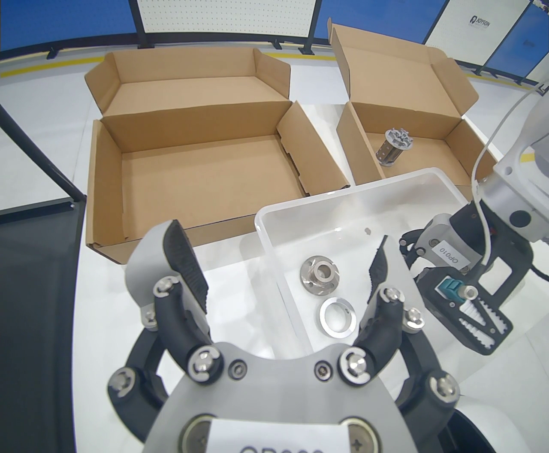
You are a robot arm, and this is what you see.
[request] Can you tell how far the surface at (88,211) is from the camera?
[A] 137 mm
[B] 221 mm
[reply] B
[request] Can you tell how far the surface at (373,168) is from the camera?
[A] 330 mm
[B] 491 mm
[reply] A
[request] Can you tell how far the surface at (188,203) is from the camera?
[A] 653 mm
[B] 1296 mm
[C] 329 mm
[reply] C
